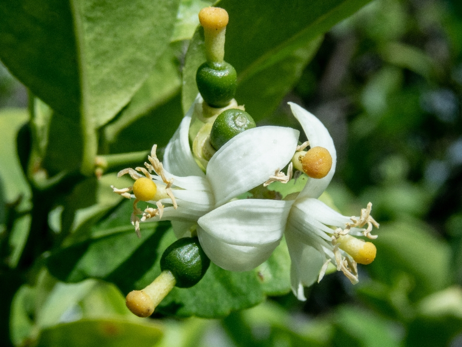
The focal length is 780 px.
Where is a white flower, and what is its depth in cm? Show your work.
Location: (294, 220)
Edges: (200, 243), (369, 211)
Apparent span = √((369 - 200)² + (243 - 211)²) = 172 px
Actual span ≈ 1.9 cm
Depth = focal length × actual span / apparent span = 780 × 1.9 / 172 = 8.6 cm
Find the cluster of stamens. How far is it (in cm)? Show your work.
Location: (147, 190)
Edges: (140, 236), (153, 145)
Apparent span = √((153 - 140)² + (236 - 145)²) = 92 px
Actual span ≈ 1.0 cm
Depth = focal length × actual span / apparent span = 780 × 1.0 / 92 = 8.5 cm
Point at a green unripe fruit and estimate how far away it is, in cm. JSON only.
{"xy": [185, 261], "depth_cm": 8.3}
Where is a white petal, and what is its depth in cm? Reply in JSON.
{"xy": [315, 140], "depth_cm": 8.7}
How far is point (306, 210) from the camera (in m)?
0.087
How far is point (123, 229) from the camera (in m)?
0.105
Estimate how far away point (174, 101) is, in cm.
11.5
